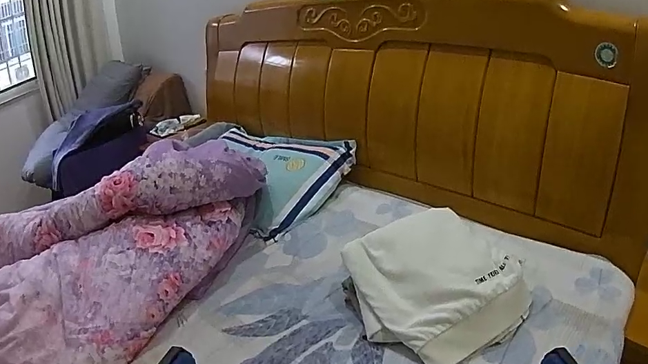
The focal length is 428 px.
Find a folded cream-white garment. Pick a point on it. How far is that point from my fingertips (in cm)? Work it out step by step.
Where the fingertips would meet: pixel (368, 350), depth ~ 12.9 cm
Folded cream-white garment: pixel (439, 291), depth ~ 78.0 cm
Ahead = object depth - fingertip depth = 78.0 - 12.9 = 65.1 cm
Right of the fingertips ~ 13.6 cm
Down from the fingertips ~ 7.1 cm
Straight-line distance = sqrt(ahead**2 + right**2 + down**2) = sqrt(65.1**2 + 13.6**2 + 7.1**2) = 66.9 cm
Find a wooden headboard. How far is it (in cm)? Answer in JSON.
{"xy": [448, 109], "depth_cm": 103.0}
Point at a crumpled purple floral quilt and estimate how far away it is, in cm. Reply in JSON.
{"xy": [55, 281], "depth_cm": 77.8}
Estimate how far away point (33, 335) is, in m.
0.689
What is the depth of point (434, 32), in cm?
100.0
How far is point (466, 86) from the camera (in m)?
0.982
